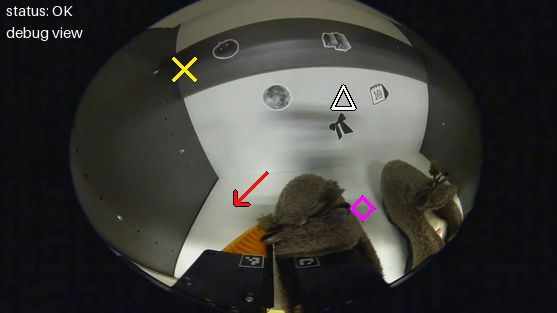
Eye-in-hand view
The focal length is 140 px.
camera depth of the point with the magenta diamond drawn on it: 6 inches.
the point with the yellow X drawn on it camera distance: 6 inches.
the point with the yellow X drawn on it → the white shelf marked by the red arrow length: 11 inches.
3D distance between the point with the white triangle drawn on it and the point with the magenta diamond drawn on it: 7 inches.
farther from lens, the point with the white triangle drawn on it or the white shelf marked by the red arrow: The white shelf marked by the red arrow.
